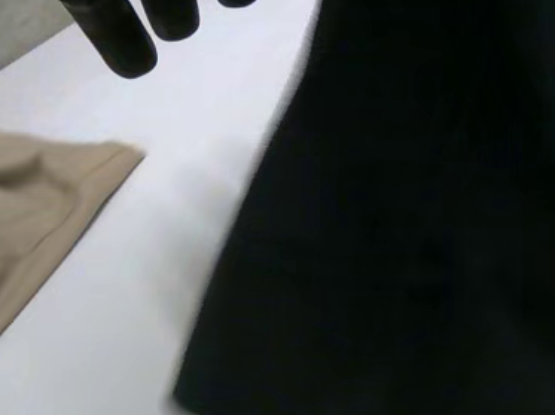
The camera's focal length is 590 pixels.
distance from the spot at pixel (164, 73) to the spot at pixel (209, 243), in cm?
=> ~15.7 cm
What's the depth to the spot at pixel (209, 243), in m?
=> ~0.255 m
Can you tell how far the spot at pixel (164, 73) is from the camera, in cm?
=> ~37.2 cm
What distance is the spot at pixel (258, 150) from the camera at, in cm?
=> ~28.8 cm
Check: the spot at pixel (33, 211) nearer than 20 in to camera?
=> yep
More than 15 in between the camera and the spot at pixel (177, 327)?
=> nope
